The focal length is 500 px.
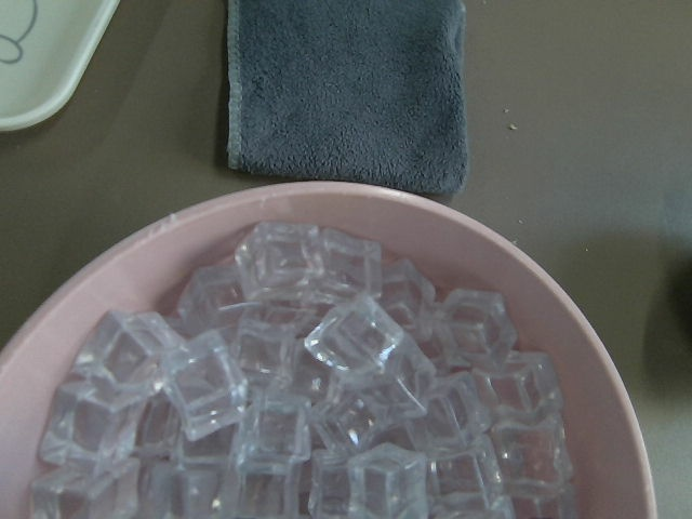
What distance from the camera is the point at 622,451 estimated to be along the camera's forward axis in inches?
6.70

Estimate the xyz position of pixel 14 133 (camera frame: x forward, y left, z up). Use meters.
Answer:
(0.221, 0.148, 0.055)

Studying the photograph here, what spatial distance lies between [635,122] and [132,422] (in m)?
0.325

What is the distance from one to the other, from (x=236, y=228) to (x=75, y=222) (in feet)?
0.354

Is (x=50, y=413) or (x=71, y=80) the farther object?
(x=71, y=80)

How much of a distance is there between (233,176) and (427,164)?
9.7cm

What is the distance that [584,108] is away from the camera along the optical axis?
1.005 feet

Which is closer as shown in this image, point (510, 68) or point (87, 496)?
point (87, 496)

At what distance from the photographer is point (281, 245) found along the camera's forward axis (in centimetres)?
16.8

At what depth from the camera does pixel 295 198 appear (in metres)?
0.148

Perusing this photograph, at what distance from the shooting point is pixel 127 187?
230mm

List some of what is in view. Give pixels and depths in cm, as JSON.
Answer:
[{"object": "ice", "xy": [324, 400], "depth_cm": 17.6}]

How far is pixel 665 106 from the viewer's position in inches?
12.75

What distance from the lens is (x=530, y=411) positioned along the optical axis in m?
0.183

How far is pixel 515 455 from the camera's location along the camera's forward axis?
0.183m

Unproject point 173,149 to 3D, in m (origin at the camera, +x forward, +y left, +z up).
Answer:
(0.238, 0.083, 0.052)

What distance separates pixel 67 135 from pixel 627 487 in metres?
0.266

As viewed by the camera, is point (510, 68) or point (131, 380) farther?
point (510, 68)
